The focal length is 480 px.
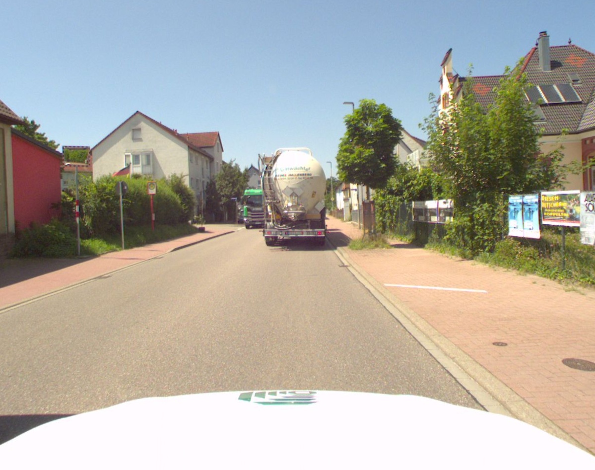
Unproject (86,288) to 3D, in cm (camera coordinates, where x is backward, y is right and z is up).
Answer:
(-1047, -471, -116)

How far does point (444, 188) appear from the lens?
48.9 ft

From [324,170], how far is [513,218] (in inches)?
334

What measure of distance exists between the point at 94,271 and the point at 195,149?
39.3 meters

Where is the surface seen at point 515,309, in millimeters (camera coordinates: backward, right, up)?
(-6869, 2970, -1001)

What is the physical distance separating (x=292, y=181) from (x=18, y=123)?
9.68 meters

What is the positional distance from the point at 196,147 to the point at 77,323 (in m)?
54.1

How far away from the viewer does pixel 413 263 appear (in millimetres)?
12764

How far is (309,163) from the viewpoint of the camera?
17.8 meters

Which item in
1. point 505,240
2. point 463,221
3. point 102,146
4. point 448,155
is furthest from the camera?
point 102,146

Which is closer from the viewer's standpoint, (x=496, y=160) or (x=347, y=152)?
(x=496, y=160)

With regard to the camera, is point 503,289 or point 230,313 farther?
point 503,289

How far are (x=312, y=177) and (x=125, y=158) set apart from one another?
37637 millimetres

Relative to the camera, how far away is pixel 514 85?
12.5 metres

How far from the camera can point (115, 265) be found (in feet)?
49.0

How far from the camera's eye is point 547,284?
8.49 m

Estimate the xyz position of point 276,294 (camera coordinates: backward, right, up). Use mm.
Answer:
(-8865, -427, -1062)

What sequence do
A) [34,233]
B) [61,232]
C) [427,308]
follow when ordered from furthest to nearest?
[61,232], [34,233], [427,308]

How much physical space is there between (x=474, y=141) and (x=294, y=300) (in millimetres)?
6197

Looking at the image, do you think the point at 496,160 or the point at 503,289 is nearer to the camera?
the point at 503,289

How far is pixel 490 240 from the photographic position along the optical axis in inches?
471

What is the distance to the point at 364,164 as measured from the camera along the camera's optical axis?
16.3 metres

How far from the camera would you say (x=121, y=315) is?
287 inches
